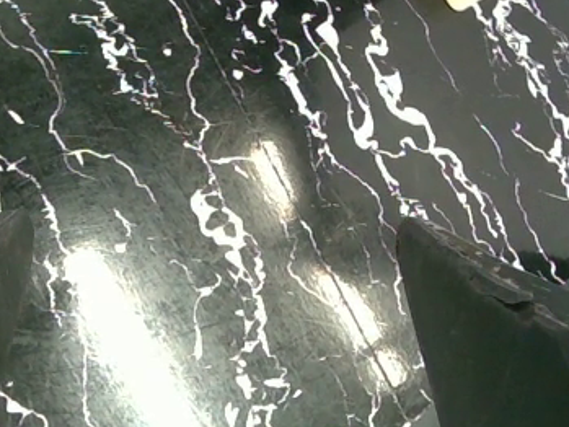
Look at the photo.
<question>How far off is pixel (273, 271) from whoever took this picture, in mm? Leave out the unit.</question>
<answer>405</answer>
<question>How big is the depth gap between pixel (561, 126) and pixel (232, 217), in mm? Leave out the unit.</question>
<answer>144</answer>
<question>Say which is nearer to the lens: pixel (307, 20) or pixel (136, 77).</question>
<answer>pixel (136, 77)</answer>
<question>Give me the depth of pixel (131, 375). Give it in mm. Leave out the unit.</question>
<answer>358</answer>
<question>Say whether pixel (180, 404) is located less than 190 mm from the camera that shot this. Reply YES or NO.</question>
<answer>NO</answer>
